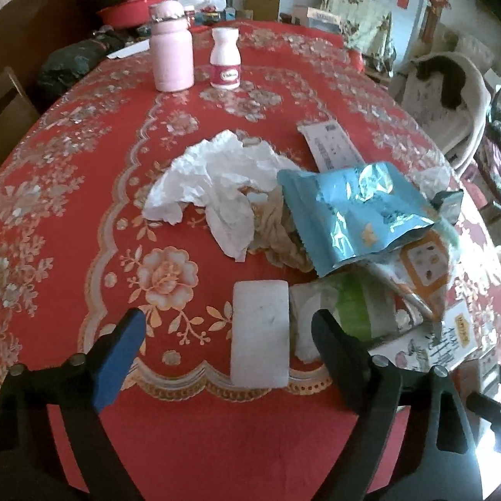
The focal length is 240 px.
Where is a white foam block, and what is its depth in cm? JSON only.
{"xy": [261, 320], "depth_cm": 11.6}
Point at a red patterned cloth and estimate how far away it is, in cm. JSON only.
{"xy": [57, 251], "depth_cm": 17.7}
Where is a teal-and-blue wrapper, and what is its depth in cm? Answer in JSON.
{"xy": [355, 212], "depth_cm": 11.9}
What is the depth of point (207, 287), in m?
0.166
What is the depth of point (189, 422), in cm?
12.1
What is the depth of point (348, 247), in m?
0.112
